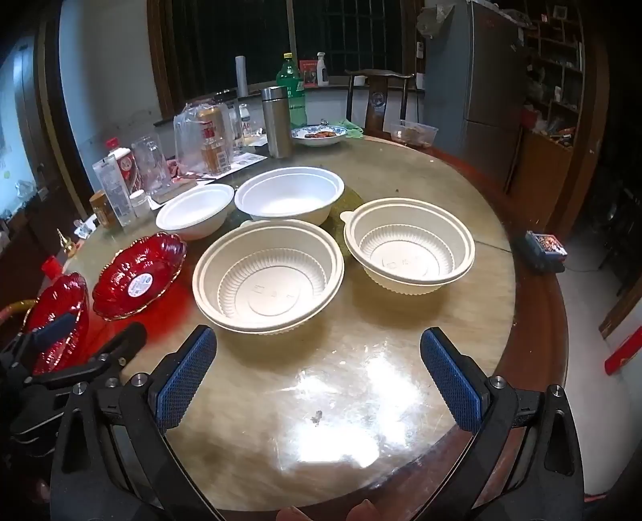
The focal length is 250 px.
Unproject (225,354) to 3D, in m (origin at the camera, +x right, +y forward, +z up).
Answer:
(-0.101, 0.244, -0.101)

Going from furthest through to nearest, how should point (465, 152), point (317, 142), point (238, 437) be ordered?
point (465, 152)
point (317, 142)
point (238, 437)

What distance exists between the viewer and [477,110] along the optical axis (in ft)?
3.291

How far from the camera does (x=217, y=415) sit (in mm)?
194

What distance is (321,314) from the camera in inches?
10.95

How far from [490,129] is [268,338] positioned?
1.654 metres

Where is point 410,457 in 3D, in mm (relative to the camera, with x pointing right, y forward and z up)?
(82, 157, -173)

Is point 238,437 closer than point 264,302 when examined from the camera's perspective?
Yes

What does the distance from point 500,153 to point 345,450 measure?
1.819 metres

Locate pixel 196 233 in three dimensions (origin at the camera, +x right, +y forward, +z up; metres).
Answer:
(-0.173, 0.321, 0.041)

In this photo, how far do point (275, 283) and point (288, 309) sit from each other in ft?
0.131

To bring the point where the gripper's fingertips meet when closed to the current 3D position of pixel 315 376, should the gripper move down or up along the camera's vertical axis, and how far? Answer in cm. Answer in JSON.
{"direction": "down", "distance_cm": 7.6}

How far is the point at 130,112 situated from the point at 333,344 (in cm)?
189.9

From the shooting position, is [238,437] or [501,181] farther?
[501,181]

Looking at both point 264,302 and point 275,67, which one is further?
point 275,67

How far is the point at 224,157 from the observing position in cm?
52.4

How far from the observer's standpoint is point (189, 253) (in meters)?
0.346

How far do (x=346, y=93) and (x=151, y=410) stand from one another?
1.806 metres

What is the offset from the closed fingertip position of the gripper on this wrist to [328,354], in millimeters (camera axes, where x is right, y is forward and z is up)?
(9, 112, -58)

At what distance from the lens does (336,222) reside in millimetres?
369

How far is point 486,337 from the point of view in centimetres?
23.4

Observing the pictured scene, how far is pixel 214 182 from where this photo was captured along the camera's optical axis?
52.9 centimetres

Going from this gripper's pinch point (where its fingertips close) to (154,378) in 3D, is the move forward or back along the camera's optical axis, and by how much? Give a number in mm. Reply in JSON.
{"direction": "back", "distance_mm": 63}

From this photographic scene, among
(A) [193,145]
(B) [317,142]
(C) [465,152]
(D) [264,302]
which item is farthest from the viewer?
(C) [465,152]

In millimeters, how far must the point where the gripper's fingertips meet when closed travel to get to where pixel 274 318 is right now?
119

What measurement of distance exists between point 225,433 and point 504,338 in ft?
1.068

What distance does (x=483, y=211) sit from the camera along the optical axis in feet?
1.371
